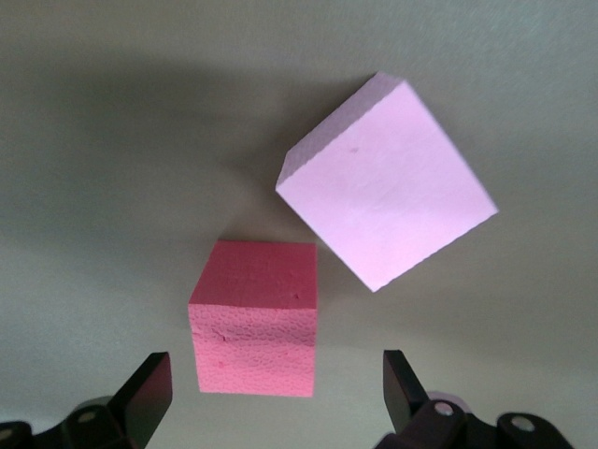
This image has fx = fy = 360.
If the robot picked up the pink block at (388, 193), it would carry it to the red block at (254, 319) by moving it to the left in the frame.
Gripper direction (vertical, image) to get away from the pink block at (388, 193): down.
